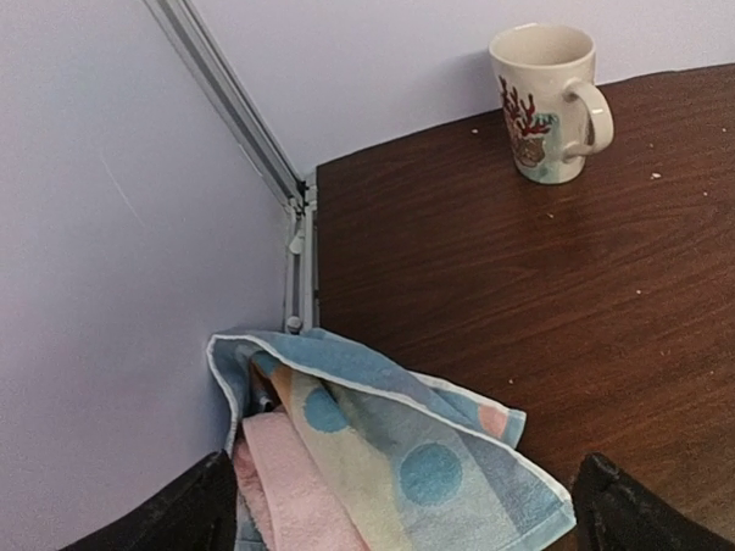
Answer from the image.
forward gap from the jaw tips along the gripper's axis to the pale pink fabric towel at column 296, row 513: 86 mm.
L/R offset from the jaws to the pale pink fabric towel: Left by 73 mm.
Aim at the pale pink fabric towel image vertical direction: Down.
